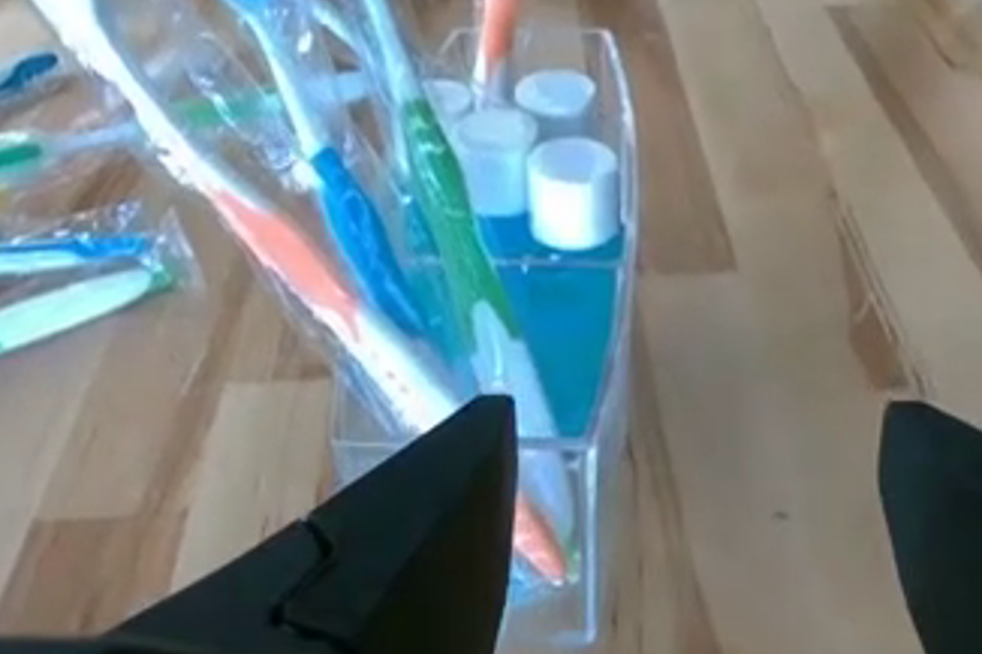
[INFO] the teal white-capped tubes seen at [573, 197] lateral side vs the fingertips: Left.
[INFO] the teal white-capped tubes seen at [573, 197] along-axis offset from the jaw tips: 5 inches.
